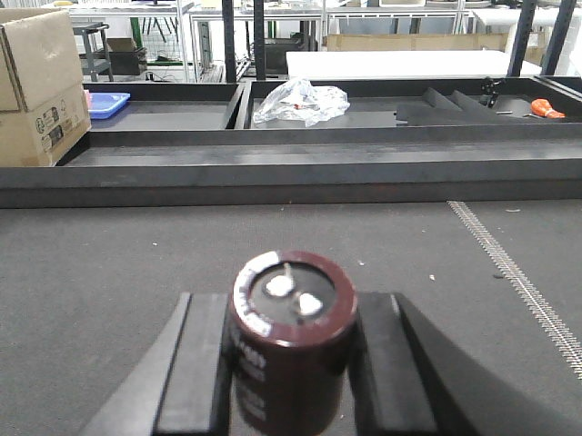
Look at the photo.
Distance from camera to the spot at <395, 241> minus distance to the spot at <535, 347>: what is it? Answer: 7.3 in behind.
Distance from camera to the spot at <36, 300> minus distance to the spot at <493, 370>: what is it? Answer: 3.9 in behind.
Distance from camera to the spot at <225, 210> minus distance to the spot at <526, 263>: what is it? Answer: 5.4 in behind.
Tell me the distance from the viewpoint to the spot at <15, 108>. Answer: About 28.6 in.
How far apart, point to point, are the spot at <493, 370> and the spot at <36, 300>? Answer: My estimate is 21.3 in.
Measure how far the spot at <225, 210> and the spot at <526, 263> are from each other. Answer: Close to 18.3 in.
